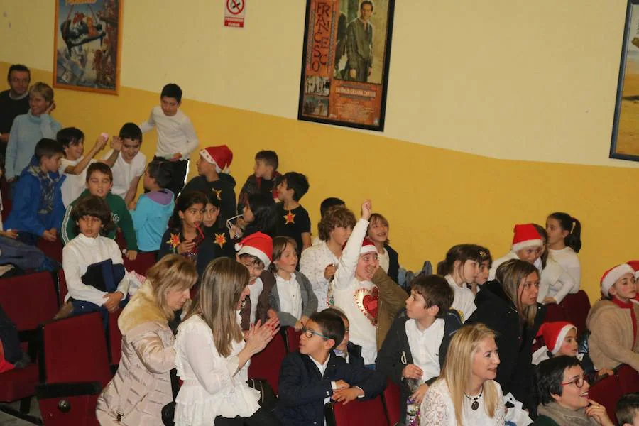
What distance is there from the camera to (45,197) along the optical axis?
22.6ft

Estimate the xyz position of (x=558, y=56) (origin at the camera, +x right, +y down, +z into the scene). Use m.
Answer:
(2.04, -1.34, 6.80)

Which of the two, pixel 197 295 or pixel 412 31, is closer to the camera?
pixel 197 295

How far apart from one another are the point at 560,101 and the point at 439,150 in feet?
3.92

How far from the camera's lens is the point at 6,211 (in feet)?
27.8

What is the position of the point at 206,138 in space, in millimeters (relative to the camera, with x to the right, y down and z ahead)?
(-1299, -857, 9180)

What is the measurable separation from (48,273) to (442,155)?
3732 mm

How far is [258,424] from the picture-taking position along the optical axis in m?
4.14

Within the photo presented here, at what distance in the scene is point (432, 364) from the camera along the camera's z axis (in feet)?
15.0

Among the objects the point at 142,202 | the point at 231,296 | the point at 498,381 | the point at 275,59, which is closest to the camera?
the point at 231,296

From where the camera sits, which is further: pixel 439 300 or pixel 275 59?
pixel 275 59

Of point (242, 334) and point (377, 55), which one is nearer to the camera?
point (242, 334)

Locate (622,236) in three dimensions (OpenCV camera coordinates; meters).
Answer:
(2.56, 0.19, 6.72)

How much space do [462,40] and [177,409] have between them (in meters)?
4.62

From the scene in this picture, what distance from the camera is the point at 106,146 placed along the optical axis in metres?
10.1

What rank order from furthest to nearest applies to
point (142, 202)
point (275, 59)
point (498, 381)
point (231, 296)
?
point (275, 59), point (142, 202), point (498, 381), point (231, 296)

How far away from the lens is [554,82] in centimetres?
684

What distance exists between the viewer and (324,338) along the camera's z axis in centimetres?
434

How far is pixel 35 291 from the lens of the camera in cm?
542

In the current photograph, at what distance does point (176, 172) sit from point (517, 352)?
4.97 meters

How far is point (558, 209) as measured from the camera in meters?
6.97

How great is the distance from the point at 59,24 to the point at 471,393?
8674 mm

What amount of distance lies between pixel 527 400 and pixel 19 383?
3153mm
